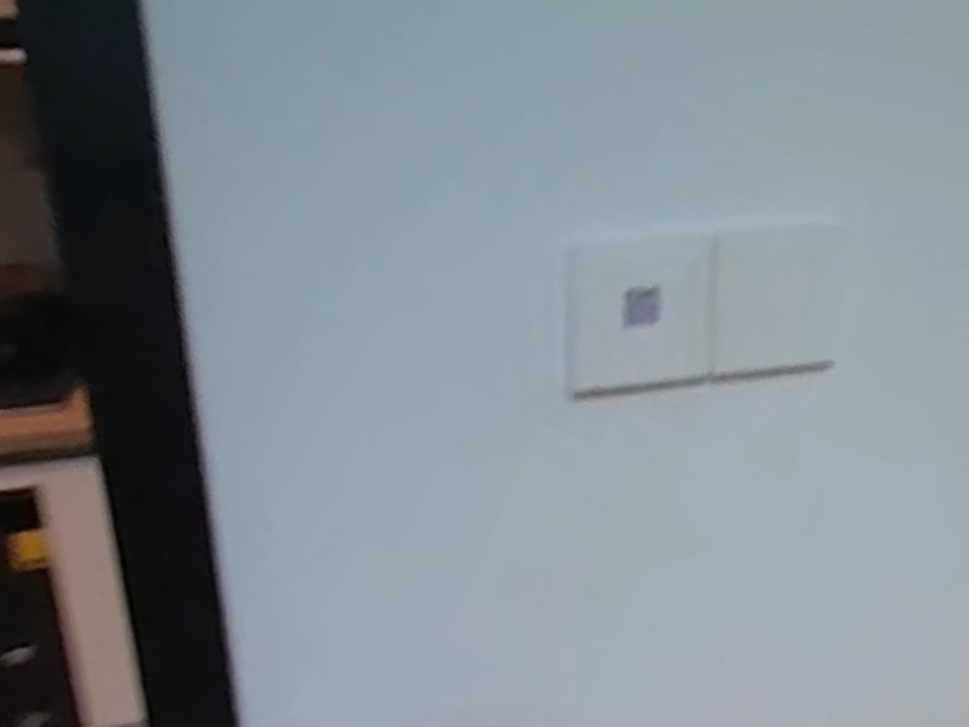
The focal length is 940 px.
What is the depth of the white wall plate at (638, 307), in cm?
53.5
